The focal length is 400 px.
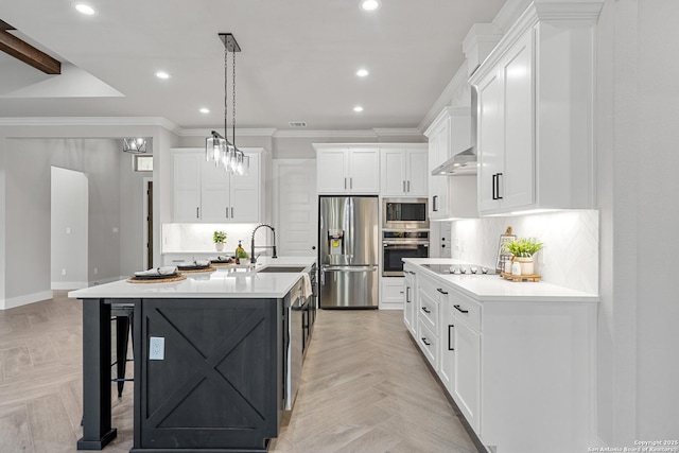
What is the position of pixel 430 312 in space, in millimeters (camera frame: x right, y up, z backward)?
(752, -713, -3320)

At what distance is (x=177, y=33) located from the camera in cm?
340

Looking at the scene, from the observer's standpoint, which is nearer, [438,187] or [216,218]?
[438,187]

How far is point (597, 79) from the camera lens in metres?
2.03

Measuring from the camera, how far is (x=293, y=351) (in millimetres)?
2572

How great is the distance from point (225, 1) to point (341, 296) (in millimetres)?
4214

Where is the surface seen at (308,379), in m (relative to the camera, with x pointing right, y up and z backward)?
(-0.26, -1.26, -3.30)

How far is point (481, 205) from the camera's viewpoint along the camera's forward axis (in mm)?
2896

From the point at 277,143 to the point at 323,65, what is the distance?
303 centimetres

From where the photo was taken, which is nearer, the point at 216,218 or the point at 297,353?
the point at 297,353

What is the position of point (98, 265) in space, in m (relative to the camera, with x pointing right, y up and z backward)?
(-4.84, -0.79, -8.03)

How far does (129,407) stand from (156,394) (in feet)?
2.72

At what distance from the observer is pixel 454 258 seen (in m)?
4.77

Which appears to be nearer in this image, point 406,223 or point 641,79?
point 641,79

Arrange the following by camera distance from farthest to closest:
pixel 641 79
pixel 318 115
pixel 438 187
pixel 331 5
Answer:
1. pixel 318 115
2. pixel 438 187
3. pixel 331 5
4. pixel 641 79

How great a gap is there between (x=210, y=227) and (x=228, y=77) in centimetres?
302

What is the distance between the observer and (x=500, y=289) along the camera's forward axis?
226 centimetres

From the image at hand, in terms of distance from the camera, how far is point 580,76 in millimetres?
2053

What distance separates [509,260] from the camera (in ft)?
8.93

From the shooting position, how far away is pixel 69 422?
2.56 meters

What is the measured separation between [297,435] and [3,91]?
5.64m

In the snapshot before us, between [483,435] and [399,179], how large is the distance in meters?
4.42

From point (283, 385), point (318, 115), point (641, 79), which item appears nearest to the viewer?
point (641, 79)
